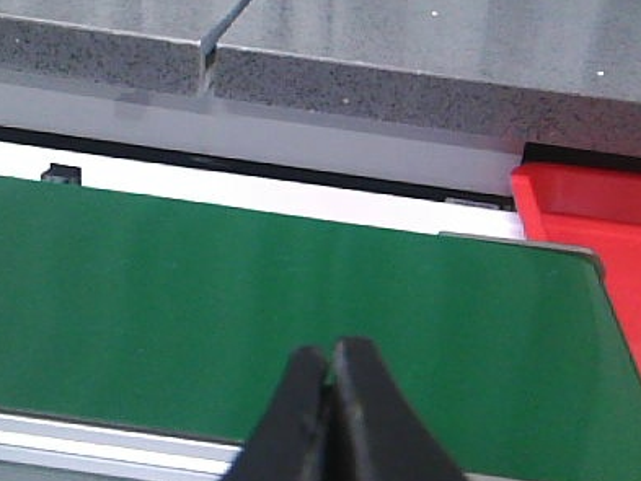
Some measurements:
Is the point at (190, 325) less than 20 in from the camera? Yes
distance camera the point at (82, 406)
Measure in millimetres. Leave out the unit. 265
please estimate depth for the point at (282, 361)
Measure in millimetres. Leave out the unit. 294
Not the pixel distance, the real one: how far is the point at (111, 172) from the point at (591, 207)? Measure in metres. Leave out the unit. 0.331
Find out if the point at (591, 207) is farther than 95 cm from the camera No
